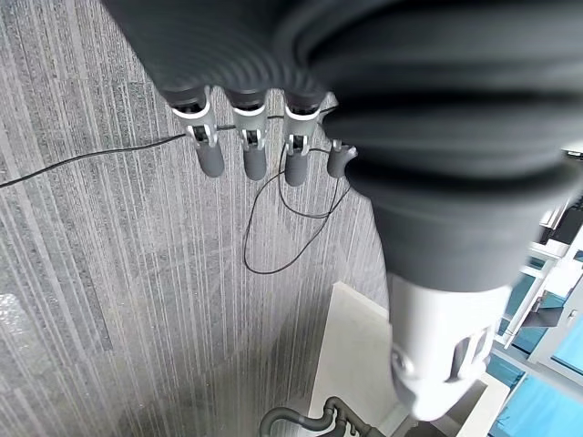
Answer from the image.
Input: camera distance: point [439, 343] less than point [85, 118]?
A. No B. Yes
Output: B.
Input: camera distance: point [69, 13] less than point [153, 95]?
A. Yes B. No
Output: A.
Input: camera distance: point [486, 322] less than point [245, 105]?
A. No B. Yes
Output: B.
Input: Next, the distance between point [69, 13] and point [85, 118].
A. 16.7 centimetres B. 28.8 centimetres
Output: A.
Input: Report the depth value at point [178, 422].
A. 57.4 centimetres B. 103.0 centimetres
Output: B.
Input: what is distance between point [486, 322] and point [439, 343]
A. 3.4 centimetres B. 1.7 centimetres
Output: B.
